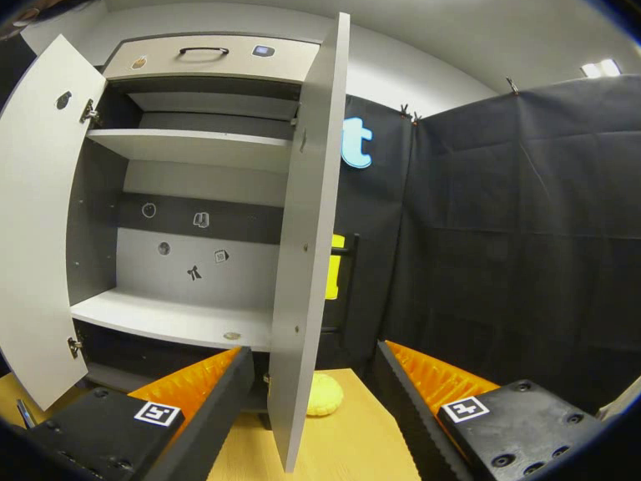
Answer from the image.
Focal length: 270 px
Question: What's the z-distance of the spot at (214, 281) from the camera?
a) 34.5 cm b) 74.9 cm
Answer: b

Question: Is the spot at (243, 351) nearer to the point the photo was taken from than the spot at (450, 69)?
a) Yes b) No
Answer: a

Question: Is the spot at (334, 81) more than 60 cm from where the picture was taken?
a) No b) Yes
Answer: a

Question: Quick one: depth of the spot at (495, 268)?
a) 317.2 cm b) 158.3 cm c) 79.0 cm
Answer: c

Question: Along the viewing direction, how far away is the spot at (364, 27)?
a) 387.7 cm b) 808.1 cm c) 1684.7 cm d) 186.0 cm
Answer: d

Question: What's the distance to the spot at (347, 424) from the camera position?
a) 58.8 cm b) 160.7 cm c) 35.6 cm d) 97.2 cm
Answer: a

